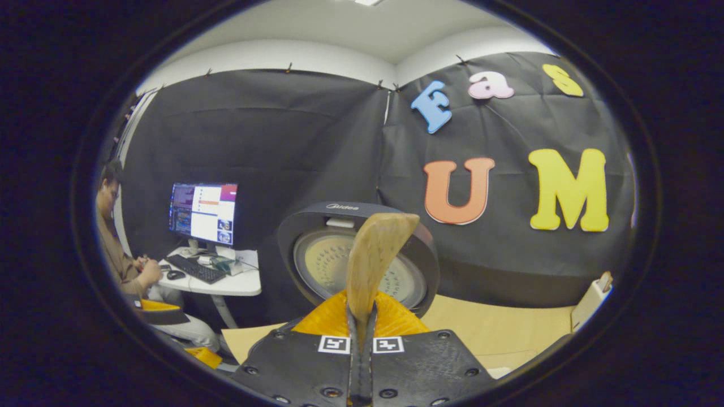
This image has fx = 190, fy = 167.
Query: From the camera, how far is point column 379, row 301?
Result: 119 mm from the camera.
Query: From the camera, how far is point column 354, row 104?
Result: 1066 mm from the camera.
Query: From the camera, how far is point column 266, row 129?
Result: 924 mm from the camera.
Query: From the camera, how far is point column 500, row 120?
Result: 521 mm from the camera.
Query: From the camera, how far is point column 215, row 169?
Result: 908 mm from the camera.
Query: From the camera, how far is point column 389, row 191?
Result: 1066 mm from the camera.
